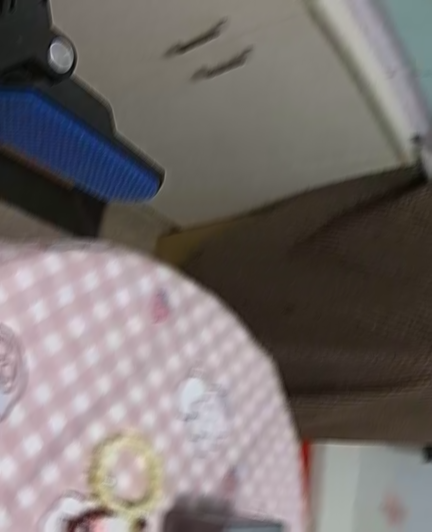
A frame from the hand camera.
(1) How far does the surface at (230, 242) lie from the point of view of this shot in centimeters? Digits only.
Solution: 114.7
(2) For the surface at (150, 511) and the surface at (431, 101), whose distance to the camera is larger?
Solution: surface at (431, 101)
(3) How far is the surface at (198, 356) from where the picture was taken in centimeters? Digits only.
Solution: 40.9
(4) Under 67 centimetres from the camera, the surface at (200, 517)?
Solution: Yes
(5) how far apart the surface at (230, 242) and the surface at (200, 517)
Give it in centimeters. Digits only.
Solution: 86.2
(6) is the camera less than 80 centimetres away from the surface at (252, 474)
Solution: Yes
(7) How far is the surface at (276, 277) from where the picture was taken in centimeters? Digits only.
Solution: 99.8
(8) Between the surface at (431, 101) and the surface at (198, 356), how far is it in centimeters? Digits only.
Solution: 72.5
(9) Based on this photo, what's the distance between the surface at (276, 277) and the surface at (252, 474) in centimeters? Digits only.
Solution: 59.2
